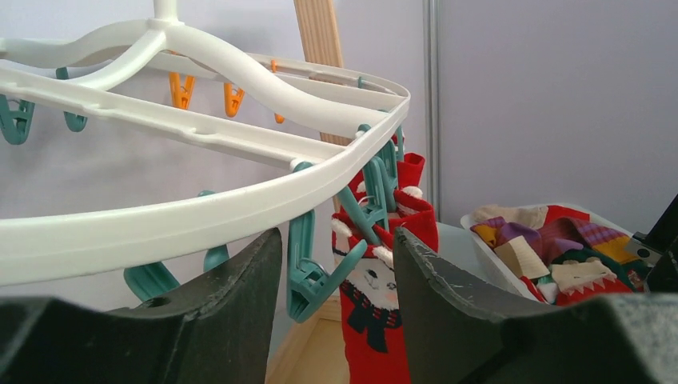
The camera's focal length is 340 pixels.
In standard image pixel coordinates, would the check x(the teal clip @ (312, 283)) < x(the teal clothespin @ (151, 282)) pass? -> No.
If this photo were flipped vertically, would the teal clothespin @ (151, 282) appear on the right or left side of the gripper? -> Left.
